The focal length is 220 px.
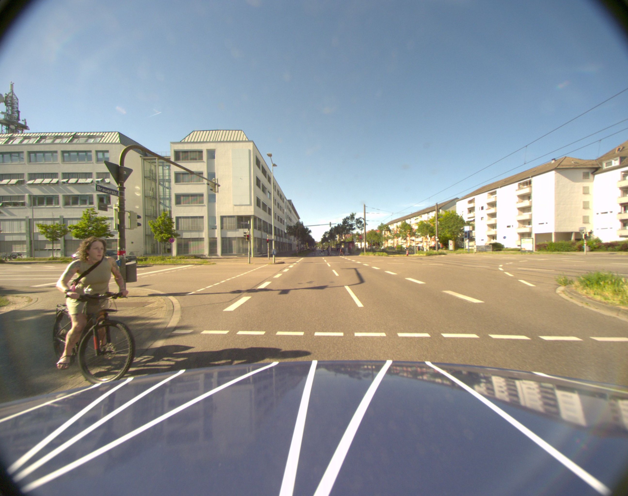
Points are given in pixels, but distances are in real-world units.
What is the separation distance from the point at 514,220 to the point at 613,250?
51.2 feet

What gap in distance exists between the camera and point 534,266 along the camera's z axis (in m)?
15.0

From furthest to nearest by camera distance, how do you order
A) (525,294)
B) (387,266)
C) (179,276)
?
1. (387,266)
2. (179,276)
3. (525,294)

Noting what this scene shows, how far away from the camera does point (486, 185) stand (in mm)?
62178

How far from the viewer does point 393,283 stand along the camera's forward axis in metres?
9.46

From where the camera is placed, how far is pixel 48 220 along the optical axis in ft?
117

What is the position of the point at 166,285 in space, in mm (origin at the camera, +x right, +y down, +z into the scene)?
(-7264, 1710, 10733)

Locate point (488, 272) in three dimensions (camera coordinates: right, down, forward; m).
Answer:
(9.78, 1.22, 12.42)

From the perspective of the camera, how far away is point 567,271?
492 inches

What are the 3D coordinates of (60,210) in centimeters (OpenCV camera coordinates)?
(-4103, -648, 3553)

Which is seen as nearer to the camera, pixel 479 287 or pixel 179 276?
pixel 479 287

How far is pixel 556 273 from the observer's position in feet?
37.5

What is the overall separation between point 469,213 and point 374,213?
41711 millimetres

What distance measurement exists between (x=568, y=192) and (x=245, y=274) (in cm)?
5764

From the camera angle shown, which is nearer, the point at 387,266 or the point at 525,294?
the point at 525,294

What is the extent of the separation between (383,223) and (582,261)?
149 feet

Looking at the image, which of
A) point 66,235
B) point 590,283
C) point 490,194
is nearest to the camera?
point 590,283

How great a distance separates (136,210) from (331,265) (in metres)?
38.4

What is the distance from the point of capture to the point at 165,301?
7.31 meters

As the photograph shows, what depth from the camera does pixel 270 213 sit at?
49068 mm

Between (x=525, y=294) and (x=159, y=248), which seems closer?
(x=525, y=294)

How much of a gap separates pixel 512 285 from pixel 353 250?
38.2m

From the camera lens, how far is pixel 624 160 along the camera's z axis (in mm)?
36271
